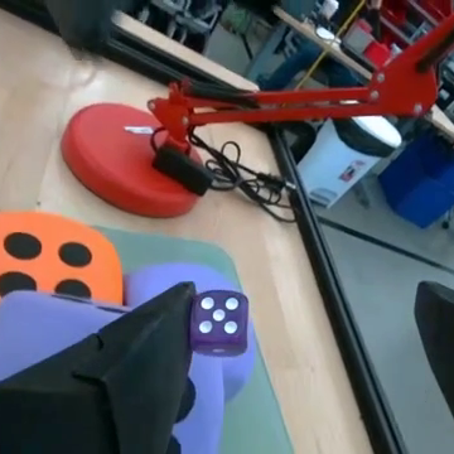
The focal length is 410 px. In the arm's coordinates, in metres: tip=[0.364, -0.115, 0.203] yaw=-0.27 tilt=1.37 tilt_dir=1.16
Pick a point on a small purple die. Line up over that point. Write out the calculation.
Small purple die: at (222, 320)
Spot straight below the gripper: (200, 408)
Offset right in the picture ≈ -0.019 m, after correcting for the viewing angle (in raw pixels, the point is right of the landing spot)
Offset up in the picture ≈ -0.009 m, after correcting for the viewing angle (in raw pixels, the point is above the landing spot)
Picture right, in the arm's axes = (cos(yaw), sin(yaw)) = (cos(-0.27), sin(-0.27)) = (0.964, -0.267)
Picture up, in the arm's axes = (-sin(yaw), cos(yaw)) = (0.267, 0.964)
Move = offset right × picture right + offset up × picture up = -0.019 × (0.964, -0.267) + (-0.009) × (0.267, 0.964) = (-0.021, -0.004) m
New position = tip + move = (0.364, -0.115) + (-0.021, -0.004) = (0.343, -0.119) m
Length of the move = √((-0.021)² + (-0.004)²) = 0.021 m
Lined up to begin with (within 0.02 m)? 0.021 ≥ 0.02, so no
